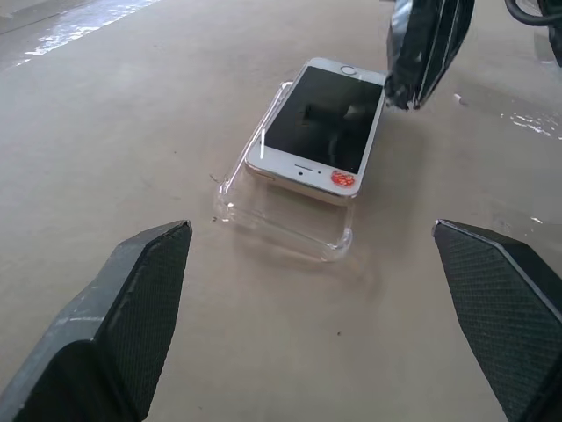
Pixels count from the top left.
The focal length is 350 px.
point [343, 215] camera distance: 172 millimeters
more distant: point [351, 388] or point [437, 165]: Point [437, 165]
viewer distance to point [416, 22]: 145 millimeters
estimated depth of point [96, 137]: 185 millimeters
